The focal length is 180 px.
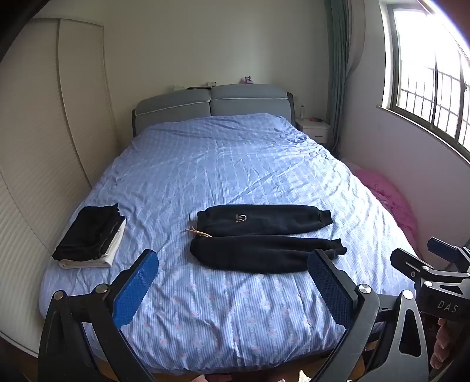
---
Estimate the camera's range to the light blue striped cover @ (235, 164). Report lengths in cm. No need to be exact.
About 103 cm
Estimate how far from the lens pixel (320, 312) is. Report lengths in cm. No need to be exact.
About 40 cm
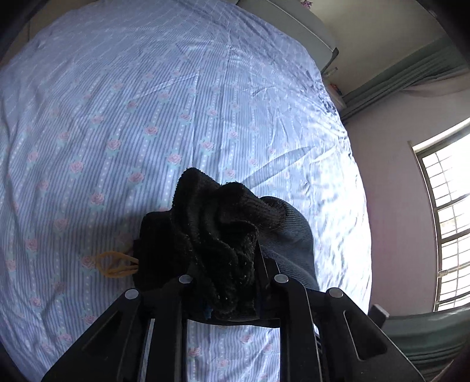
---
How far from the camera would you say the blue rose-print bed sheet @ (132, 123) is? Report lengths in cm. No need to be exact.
About 25 cm
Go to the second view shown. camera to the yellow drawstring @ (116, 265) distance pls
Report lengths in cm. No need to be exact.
About 19 cm
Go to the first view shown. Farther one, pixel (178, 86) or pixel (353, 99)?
Pixel (178, 86)
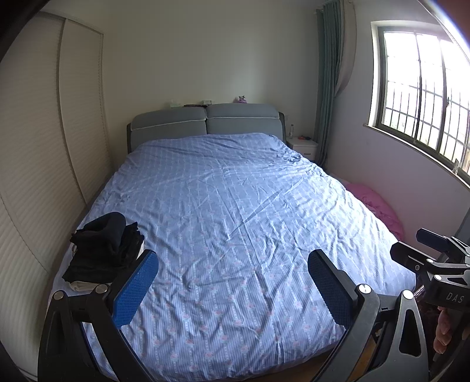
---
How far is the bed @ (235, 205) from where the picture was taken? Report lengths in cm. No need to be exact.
About 92 cm
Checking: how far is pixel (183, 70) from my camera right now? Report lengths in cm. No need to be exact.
About 175 cm
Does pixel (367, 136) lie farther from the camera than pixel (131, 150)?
Nope
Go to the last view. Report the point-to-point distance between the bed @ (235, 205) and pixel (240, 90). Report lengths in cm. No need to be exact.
About 183 cm
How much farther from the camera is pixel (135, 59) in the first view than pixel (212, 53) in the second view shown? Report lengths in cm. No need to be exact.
110 cm
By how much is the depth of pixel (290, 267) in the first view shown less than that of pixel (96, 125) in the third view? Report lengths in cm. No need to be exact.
114 cm
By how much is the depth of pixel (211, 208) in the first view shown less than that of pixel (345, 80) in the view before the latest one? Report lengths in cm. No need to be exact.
75 cm
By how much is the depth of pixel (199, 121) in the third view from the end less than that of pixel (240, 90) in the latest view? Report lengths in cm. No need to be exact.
38 cm
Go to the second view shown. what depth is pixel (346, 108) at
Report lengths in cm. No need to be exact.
About 153 cm
